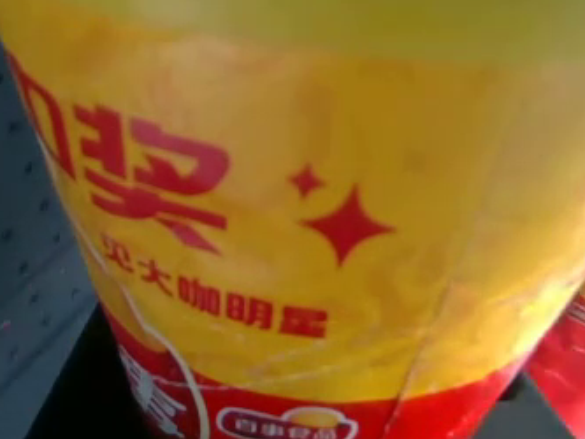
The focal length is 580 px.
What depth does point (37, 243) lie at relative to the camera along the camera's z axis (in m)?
0.28

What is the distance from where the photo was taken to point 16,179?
0.25 meters

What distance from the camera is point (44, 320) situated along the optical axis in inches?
12.22

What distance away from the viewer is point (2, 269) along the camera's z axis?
0.859 feet

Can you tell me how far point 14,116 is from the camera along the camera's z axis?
23.1 cm

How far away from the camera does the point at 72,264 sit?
1.035 feet

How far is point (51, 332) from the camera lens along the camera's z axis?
32.1 cm
